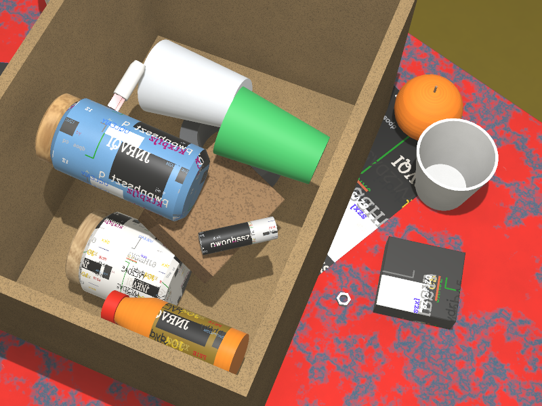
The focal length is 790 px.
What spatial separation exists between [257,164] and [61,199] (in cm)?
25.7

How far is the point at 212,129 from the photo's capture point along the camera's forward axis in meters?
0.89

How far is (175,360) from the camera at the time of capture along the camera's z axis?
577 millimetres

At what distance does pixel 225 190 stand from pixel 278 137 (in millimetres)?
81

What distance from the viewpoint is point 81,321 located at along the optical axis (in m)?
0.59

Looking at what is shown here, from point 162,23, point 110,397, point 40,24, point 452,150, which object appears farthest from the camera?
point 162,23

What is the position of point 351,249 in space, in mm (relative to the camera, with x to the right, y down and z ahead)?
(87, 50, 848)

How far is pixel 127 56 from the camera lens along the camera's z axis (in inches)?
34.97

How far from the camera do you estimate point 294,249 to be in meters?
0.61

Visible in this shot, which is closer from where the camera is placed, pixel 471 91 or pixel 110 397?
pixel 110 397

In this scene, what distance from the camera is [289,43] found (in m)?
0.86

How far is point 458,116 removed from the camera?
33.74 inches

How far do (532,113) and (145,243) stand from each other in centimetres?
144.6

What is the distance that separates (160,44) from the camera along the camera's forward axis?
81.2cm

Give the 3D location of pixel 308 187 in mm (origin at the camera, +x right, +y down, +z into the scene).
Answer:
(41, -17, 874)

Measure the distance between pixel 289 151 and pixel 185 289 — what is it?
0.21 metres

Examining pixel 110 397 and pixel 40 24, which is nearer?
pixel 40 24
